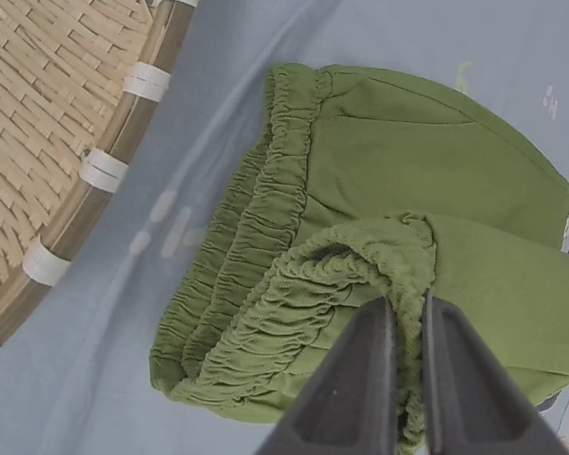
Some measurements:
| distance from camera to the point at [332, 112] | 0.20 m |
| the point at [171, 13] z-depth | 0.09 m |
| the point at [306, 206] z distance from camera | 0.19 m |
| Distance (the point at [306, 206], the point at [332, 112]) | 0.05 m |
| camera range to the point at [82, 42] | 0.13 m |
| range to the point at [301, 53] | 0.19 m |
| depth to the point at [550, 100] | 0.35 m |
